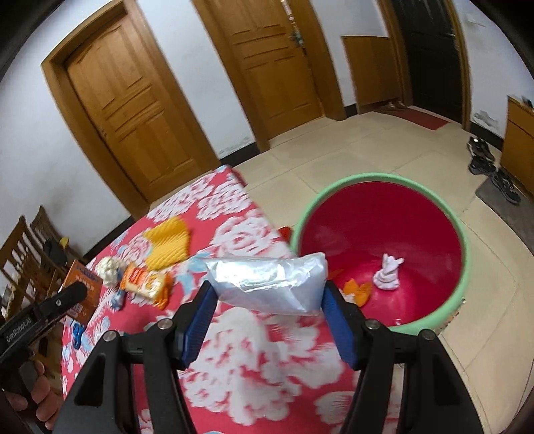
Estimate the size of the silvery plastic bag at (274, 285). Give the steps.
Real size ≈ 6.1 cm
Endpoints: (213, 288), (325, 283)
Size in pixels = √((325 - 213)² + (288 - 283)²) = 112 px
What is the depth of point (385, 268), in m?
0.38
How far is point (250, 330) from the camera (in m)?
0.17
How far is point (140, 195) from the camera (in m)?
1.79
